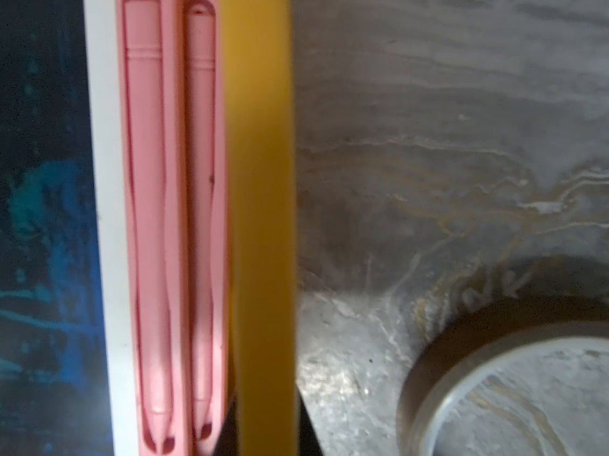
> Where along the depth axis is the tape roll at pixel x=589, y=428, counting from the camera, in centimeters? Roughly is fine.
13 centimeters.
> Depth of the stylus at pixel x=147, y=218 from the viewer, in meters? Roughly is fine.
0.09 meters.
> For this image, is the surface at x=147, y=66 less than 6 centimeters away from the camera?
No.
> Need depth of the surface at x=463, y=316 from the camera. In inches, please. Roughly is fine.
5 inches.
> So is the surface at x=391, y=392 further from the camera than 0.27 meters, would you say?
No.
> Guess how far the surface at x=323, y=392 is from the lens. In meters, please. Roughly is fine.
0.13 meters.
